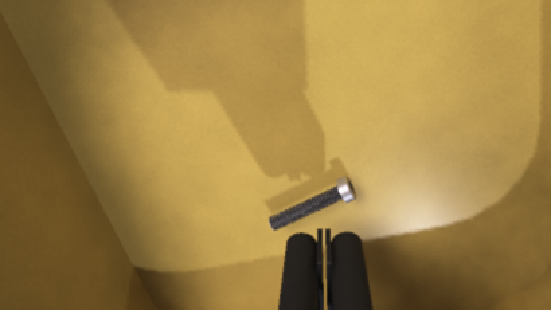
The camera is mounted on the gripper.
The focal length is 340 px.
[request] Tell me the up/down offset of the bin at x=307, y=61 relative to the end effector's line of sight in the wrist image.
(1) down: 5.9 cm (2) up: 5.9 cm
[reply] (2)
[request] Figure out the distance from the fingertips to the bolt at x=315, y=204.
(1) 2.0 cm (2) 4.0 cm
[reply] (1)
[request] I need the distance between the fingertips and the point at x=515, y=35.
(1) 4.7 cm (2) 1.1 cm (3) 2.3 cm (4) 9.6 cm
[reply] (4)
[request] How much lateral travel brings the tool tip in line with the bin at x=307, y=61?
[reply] left: 0.6 cm
